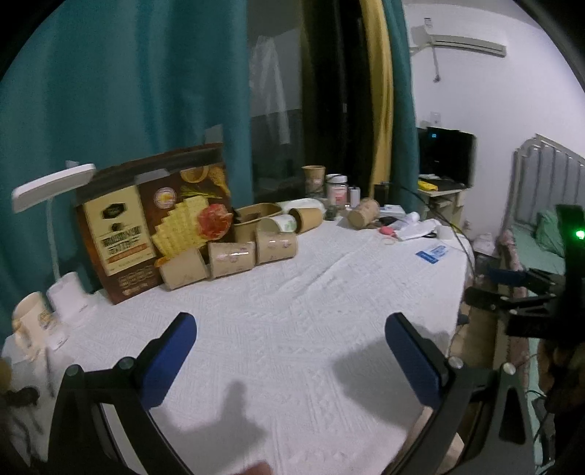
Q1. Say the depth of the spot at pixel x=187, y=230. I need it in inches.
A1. 17.1 in

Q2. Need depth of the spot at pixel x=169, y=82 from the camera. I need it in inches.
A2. 14.8 in

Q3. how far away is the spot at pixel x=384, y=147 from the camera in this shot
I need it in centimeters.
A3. 98.0 cm

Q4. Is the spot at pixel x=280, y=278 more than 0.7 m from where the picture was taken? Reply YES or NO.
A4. NO

